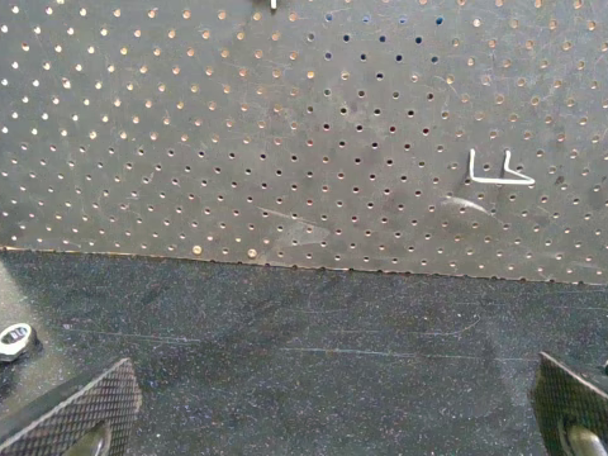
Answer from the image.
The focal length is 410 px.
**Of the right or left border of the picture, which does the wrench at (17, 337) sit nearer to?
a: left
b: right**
a

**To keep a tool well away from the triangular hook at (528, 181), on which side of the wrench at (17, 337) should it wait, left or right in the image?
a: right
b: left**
b

